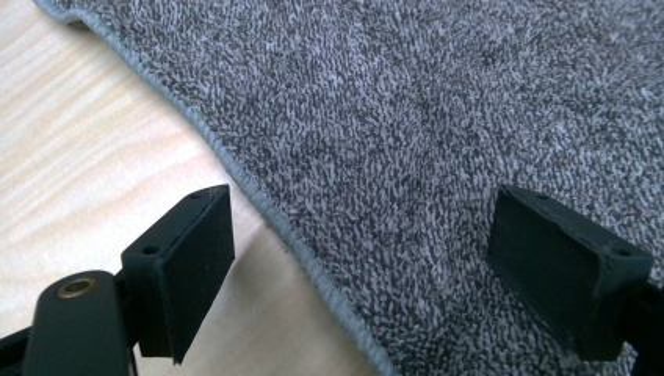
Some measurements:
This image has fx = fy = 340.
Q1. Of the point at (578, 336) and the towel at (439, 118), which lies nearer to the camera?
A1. the point at (578, 336)

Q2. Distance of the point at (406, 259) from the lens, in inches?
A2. around 3.6 inches

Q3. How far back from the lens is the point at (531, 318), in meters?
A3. around 0.087 meters

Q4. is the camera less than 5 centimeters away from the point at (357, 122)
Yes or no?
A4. no

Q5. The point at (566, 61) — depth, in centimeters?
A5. around 12.7 centimeters

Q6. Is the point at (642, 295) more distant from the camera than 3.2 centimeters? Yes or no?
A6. yes

